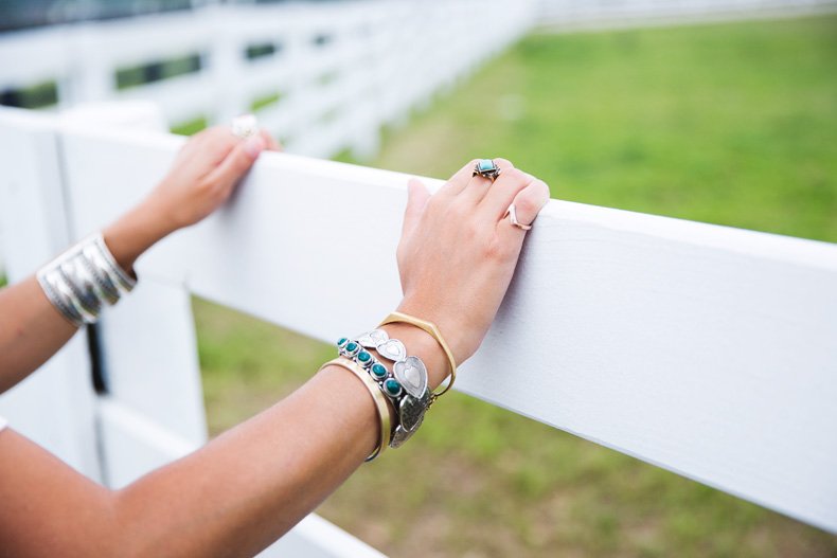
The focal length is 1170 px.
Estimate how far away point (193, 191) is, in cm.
83.9
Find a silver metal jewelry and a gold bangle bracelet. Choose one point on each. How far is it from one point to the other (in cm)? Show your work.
Silver metal jewelry: pixel (406, 379), depth ≈ 63.5 cm
Gold bangle bracelet: pixel (375, 397), depth ≈ 62.9 cm
Offset across the image ≈ 1.9 cm
Depth offset = 63.5 − 62.9 = 0.6 cm
Straight-line distance = √(offset across the image² + depth offset²) = √(1.9² + 0.6²) = 2.0 cm
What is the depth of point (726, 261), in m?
0.597
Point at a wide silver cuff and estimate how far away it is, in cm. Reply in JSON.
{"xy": [85, 281], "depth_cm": 86.2}
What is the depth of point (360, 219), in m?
0.772
